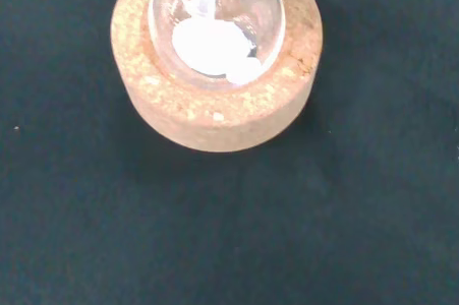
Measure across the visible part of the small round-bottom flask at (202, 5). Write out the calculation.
Physical size ≈ 4.8 cm
Opposite edges: (150, 5), (282, 5)
Apparent size = 282 - 150 = 132 px
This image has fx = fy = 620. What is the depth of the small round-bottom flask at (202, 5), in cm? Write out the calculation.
Depth = focal length * physical size / apparent size = 620 * 4.8 / 132 = 22.5 cm
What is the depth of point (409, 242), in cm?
24.1
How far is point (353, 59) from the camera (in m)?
0.265
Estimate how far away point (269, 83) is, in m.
0.226
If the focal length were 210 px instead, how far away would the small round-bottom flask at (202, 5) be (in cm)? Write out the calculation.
Depth = focal length * physical size / apparent size = 210 * 4.8 / 132 = 7.6 cm
